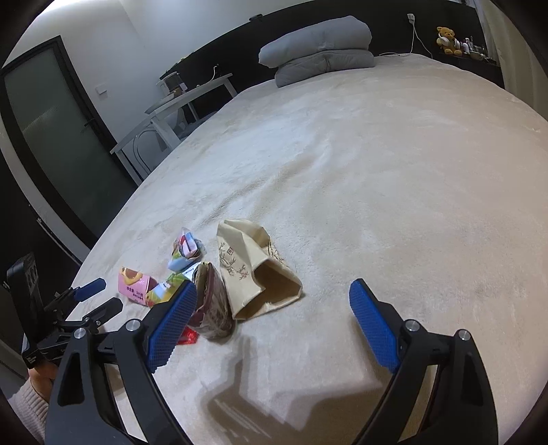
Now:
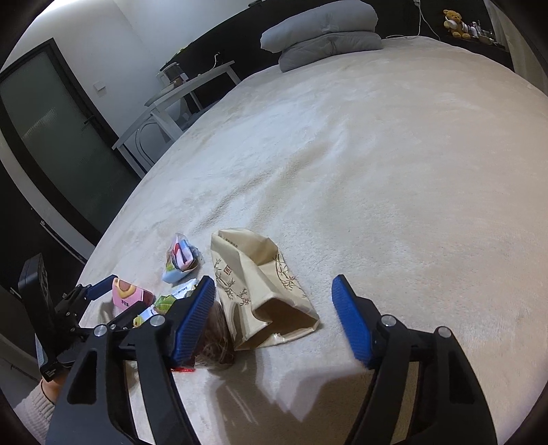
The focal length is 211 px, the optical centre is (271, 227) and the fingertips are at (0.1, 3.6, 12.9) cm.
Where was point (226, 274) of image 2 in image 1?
[229, 255]
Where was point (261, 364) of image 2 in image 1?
[255, 330]
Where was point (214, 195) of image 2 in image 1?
[215, 198]
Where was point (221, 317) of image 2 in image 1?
[222, 290]
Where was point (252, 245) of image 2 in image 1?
[251, 231]
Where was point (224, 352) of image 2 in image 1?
[224, 320]
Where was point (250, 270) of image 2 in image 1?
[252, 247]
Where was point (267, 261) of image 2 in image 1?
[262, 246]
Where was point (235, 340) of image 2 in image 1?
[234, 308]
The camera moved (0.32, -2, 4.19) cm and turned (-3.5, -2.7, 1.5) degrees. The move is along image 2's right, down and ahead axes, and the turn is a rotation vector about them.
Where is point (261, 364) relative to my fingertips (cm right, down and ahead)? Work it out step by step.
Match in image 1: (255, 330)
Lens distortion: too large to triangulate
Estimated depth ≈ 12.2 cm
Right of the camera ≈ -0.7 cm
Down from the camera ≈ 9.4 cm
From the fingertips = (right, down, depth) - fingertips = (-0.7, 9.4, 12.2) - (0.1, 3.6, 12.9) = (-0.8, 5.8, -0.7) cm
Between the fingers? no
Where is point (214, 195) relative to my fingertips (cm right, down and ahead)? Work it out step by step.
Match in image 1: (215, 198)
Lens distortion: small
With the camera's turn undone = (215, 198) rotated by (3.5, 2.7, -1.5) degrees = (224, 187)
Disparity in x = 224 - 214 = 10 px
Pixels from centre = 224 - 271 = -47 px
Depth = (focal length · move right - pixels from centre · move ahead) / disparity = (211 · 0.32 - (-47) · 4.19) / 10 = (67.52 - (-196.93)) / 10 = 264.45 / 10 = 26.4 cm
Right of the camera ≈ -7.3 cm
Down from the camera ≈ -4.0 cm
From the fingertips = (right, down, depth) - fingertips = (-7.3, -4.0, 26.4) - (0.1, 3.6, 12.9) = (-7.4, -7.6, 13.5) cm
Between the fingers? no
